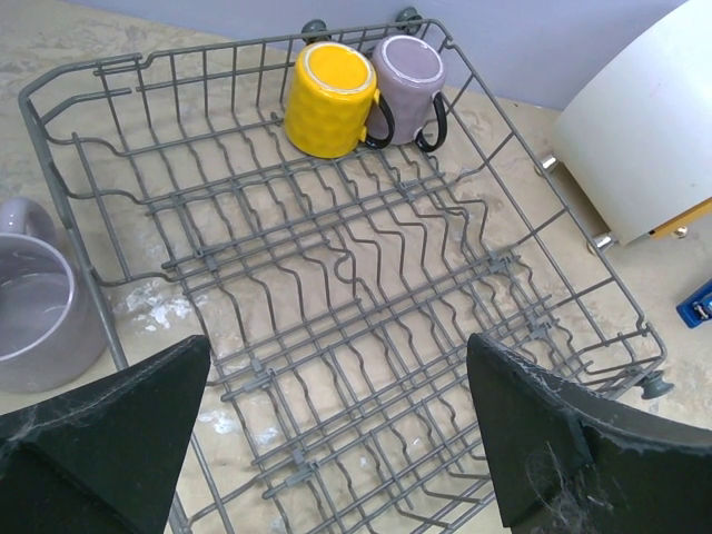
[request] Does the pale mauve-grey cup at (33, 306) lie farther from the camera than pixel (634, 363)? (Y/N)
[reply] N.
[request] Depth reading at pixel (40, 492)? No need to be exact. Write numbers in words.
[reply] Seven centimetres.
[request] What's the front-to-back distance from pixel (690, 87) to pixel (545, 305), relative to the camera? No need to be exact. Write numbers in words.
[reply] Eleven centimetres.
[request] Guess how far pixel (306, 16) is from the lens. No need to be exact. Write numbers in words.
[reply] Fifty centimetres.
[request] Estimate how far from the lens pixel (684, 393) is. No need to be exact. Write numbers in words.
[reply] Fifty-one centimetres.
[request] Distance of pixel (306, 16) relative to the pale mauve-grey cup at (33, 306)? No need to be exact. Write numbers in words.
[reply] Forty-two centimetres.
[request] distance from camera to pixel (414, 280)? No need to be exact. Write numbers in words.
[reply] Forty-seven centimetres.
[request] dist pixel (684, 393) to pixel (690, 87)? No need to be exact. Write numbers in words.
[reply] Thirty-five centimetres.
